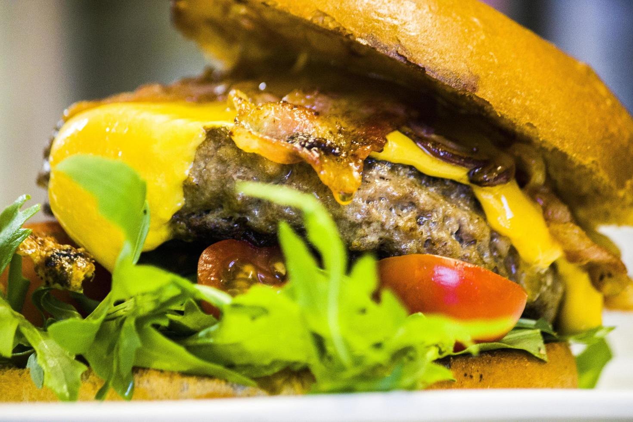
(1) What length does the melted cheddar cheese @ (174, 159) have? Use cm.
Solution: About 10.6 centimeters
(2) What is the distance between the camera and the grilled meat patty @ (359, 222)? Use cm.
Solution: About 16.2 centimeters
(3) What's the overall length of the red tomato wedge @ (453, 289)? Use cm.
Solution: About 2.7 centimeters
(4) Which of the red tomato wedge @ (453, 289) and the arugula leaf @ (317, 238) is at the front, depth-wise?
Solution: The arugula leaf
